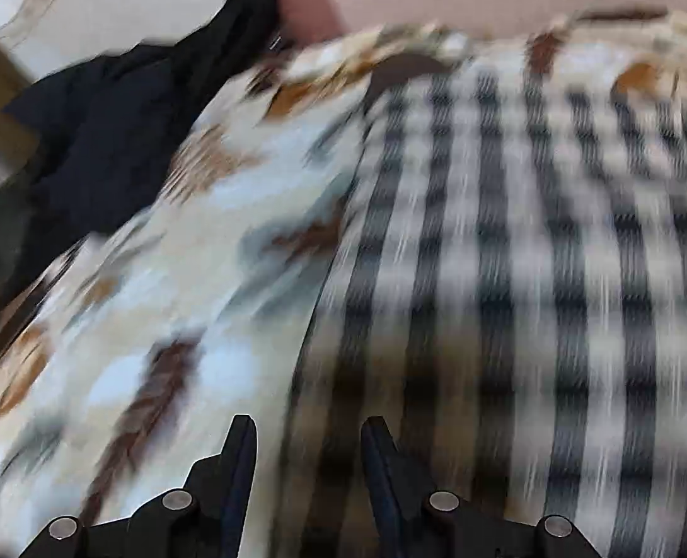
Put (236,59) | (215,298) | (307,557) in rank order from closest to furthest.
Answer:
(307,557) → (215,298) → (236,59)

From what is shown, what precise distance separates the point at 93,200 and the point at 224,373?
0.35 meters

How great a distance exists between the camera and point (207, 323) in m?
0.26

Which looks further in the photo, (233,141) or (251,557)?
(233,141)

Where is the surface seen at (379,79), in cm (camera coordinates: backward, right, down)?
(-25.7, 2.9, -14.7)

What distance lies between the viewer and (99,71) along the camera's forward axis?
18.60 inches

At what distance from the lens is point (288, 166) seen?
353 mm

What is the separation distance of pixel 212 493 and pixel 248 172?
34.4 cm

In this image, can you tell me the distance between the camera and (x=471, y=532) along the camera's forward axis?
2.53 inches

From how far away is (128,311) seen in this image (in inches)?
11.81

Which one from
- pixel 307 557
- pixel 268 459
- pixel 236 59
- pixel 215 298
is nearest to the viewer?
pixel 307 557

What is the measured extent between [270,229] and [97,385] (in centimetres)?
19.2

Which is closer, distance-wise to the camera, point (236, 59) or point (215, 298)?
point (215, 298)

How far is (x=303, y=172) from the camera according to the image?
33.5cm

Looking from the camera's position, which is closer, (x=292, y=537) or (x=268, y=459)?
(x=292, y=537)

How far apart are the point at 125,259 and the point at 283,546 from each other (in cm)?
32.7

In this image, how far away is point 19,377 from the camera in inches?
13.71

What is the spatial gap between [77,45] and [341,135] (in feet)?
3.33

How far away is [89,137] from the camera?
41.6 cm

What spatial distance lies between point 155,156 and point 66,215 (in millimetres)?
156

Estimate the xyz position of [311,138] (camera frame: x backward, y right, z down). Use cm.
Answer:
(-36.9, -3.0, -14.1)

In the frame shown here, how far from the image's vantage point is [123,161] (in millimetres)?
420

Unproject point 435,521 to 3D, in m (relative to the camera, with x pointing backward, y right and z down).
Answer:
(-0.069, 0.021, 0.050)
